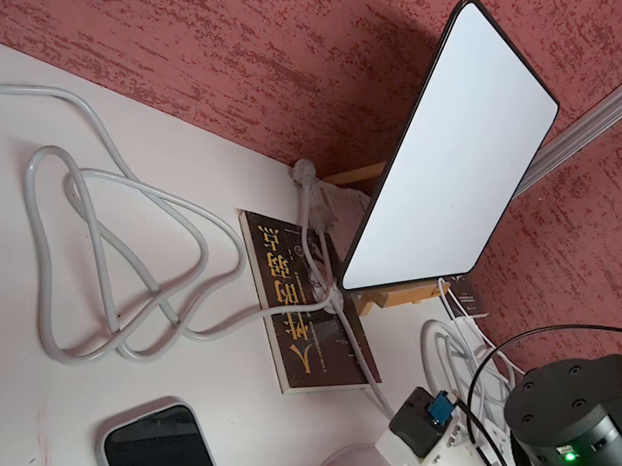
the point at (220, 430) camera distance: 34 centimeters.
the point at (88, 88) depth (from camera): 48 centimeters.
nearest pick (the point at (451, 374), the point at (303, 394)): The point at (303, 394).
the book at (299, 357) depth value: 43 centimeters.
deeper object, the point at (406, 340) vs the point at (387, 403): The point at (406, 340).
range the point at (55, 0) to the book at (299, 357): 40 centimeters.
